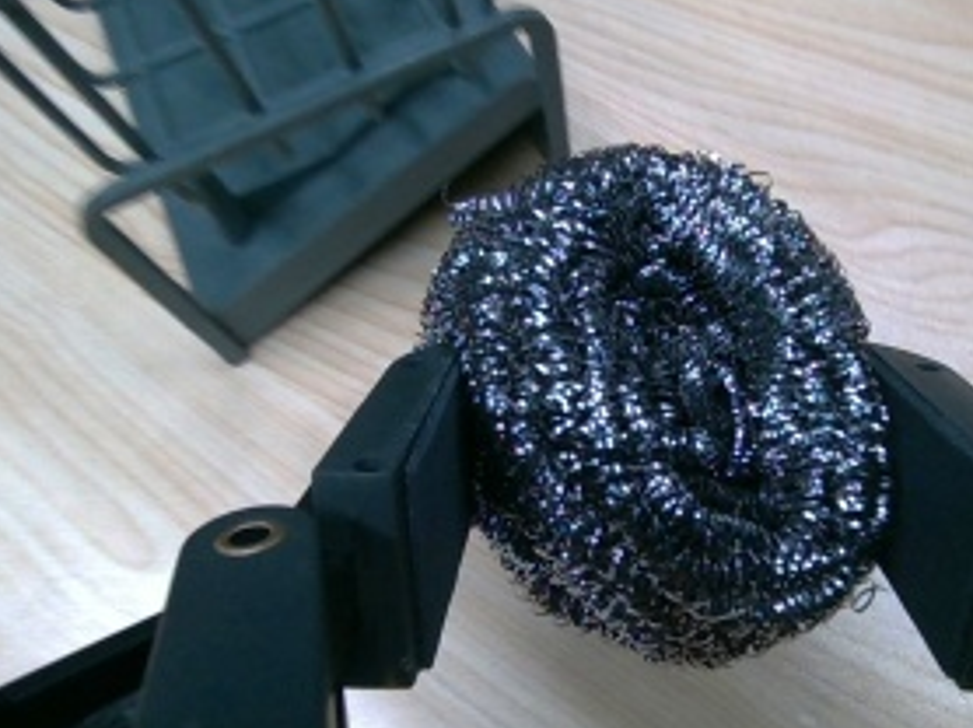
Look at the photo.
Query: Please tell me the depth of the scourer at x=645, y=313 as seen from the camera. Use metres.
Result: Around 0.093 m.
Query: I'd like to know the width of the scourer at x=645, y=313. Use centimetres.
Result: Around 4.8 cm.
